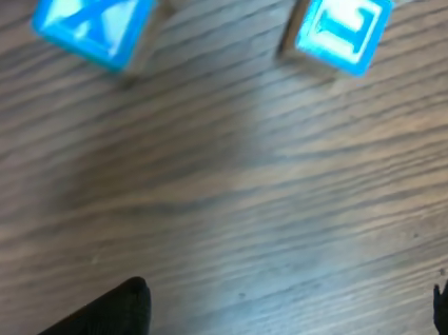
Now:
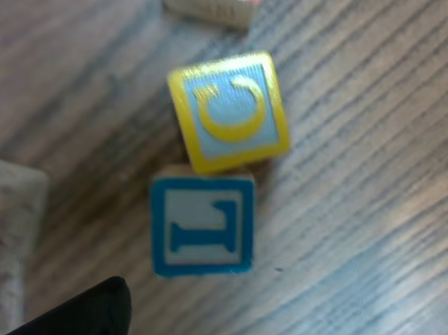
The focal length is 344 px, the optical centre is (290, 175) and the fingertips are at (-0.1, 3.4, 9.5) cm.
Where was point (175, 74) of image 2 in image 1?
out of view
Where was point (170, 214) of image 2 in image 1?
[327, 1]
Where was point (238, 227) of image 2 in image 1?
[368, 35]
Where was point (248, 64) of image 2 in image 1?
out of view
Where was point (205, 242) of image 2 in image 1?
[341, 36]
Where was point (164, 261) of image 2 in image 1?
[307, 37]
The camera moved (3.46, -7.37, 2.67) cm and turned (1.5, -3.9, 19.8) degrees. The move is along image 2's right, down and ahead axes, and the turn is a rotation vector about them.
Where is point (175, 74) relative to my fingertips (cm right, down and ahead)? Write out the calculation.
Match in image 1: out of view, so can't triangulate
Estimated depth ≈ 9.4 cm
Right of the camera = (x − centre x) × depth ÷ focal length = (175 − 290) × 9.4 ÷ 344 = -3.1 cm
Down from the camera = (y − centre y) × depth ÷ focal length = (74 − 175) × 9.4 ÷ 344 = -2.8 cm
Offset = (right, down, depth) − fingertips = (-3.1, -2.8, 9.4) − (-0.1, 3.4, 9.5) = (-3.0, -6.2, -0.1) cm
Between the fingers? no
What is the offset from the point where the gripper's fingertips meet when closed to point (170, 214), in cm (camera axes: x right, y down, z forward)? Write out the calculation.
Match in image 1: (327, 1)
Lens distortion: small
With the camera's turn undone = (327, 1) rotated by (-1.5, 3.9, -19.8) degrees = (290, 5)
Parallax in y = 5 − 214 = -209 px
Pixels from centre = 5 − 175 = -170 px
Depth = (focal length × move down − pixels from centre × move ahead) ÷ parallax = (344 × (-7.37) − (-170) × 2.67) ÷ (-209) = (-2535.28 − (-453.9)) ÷ (-209) = -2081.38 ÷ (-209) = 10.0 cm
Right of the camera = (x − centre x) × depth ÷ focal length = (170 − 290) × 10.0 ÷ 344 = -3.5 cm
Down from the camera = (y − centre y) × depth ÷ focal length = (214 − 175) × 10.0 ÷ 344 = 1.1 cm
Offset = (right, down, depth) − fingertips = (-3.5, 1.1, 10.0) − (-0.1, 3.4, 9.5) = (-3.4, -2.3, 0.5) cm
Between the fingers? maybe
